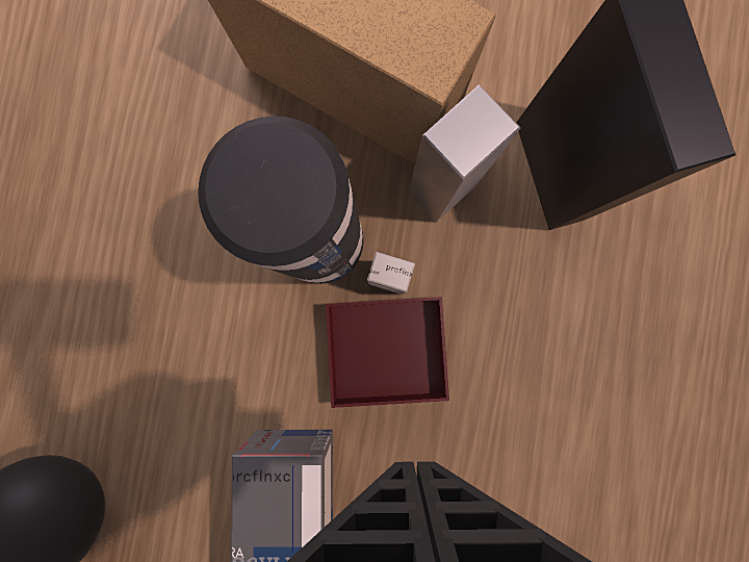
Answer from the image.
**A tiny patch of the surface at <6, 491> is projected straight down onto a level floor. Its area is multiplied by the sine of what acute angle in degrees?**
41 deg.

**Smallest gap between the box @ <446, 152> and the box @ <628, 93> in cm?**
3.7 cm.

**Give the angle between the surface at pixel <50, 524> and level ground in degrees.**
50 deg.

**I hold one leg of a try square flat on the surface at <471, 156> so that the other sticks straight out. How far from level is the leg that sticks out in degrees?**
90 deg.

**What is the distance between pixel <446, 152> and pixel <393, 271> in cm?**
7.0 cm.

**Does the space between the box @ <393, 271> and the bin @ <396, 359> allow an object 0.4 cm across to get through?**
No.

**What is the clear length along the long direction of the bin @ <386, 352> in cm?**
6.5 cm.

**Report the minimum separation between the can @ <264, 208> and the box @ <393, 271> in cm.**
1.0 cm.

